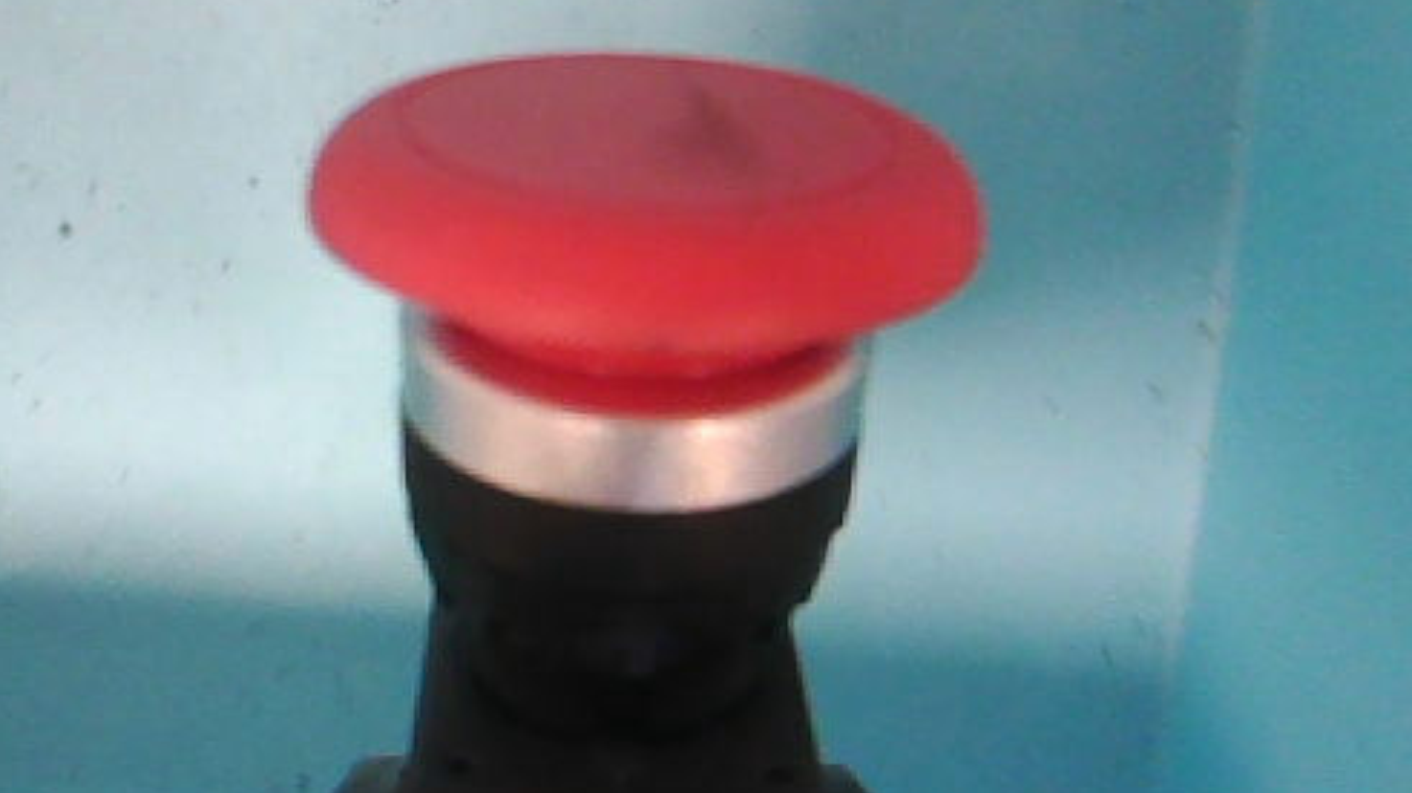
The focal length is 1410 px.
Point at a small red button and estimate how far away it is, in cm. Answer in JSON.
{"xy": [619, 214], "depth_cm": 7.7}
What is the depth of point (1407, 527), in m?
0.159
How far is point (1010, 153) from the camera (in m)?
0.205
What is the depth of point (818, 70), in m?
0.204
